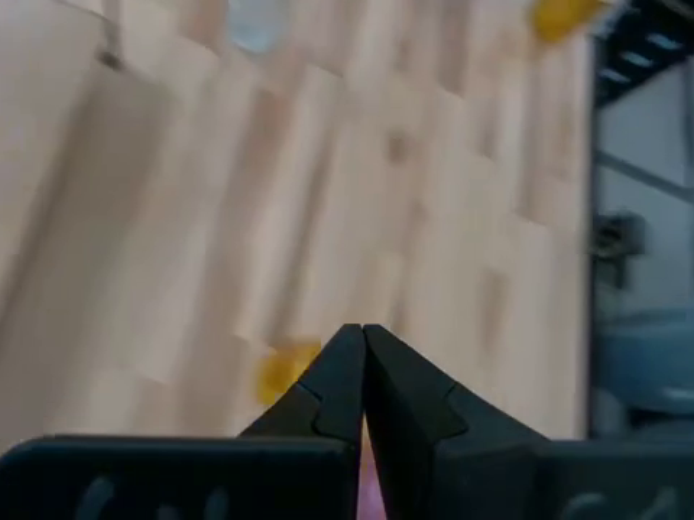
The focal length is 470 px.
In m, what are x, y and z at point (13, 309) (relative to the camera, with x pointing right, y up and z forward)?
(-0.234, -0.035, 0.315)

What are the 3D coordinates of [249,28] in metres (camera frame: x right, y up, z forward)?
(-0.095, 0.226, 0.451)

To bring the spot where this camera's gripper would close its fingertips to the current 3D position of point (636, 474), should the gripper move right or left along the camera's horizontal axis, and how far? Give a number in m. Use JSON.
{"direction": "right", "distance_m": 0.018}

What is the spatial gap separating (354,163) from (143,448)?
43.9cm

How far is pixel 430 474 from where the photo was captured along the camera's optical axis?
0.200ft

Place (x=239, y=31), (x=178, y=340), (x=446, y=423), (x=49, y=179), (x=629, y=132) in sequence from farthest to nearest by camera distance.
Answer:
(x=629, y=132), (x=239, y=31), (x=178, y=340), (x=49, y=179), (x=446, y=423)

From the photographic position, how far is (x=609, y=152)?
209.5 cm

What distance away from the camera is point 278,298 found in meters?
0.394

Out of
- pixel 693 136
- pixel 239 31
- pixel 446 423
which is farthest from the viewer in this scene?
pixel 693 136

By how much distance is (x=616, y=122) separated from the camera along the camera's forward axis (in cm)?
216.8

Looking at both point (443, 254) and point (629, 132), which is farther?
point (629, 132)

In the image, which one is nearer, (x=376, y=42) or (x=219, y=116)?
(x=219, y=116)

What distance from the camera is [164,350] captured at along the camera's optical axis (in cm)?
34.8

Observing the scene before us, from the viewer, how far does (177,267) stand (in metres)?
0.367

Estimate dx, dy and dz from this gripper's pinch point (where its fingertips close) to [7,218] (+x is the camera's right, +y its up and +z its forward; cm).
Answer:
(-22.3, 4.7, 18.0)

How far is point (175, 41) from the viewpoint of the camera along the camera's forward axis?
0.417 meters

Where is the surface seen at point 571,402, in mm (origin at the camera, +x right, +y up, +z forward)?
(230, -146, 488)

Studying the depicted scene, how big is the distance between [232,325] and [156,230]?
0.320 ft

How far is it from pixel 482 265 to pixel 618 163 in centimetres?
196.5

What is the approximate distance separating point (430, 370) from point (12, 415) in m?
0.335

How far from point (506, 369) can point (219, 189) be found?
1.057ft

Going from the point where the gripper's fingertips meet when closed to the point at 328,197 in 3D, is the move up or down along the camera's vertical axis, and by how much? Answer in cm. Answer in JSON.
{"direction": "up", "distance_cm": 7.9}

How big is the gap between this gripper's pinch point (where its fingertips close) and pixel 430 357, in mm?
342

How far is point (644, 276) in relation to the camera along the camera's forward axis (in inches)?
77.50

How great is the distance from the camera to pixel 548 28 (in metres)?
0.614

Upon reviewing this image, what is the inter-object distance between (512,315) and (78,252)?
0.402 metres
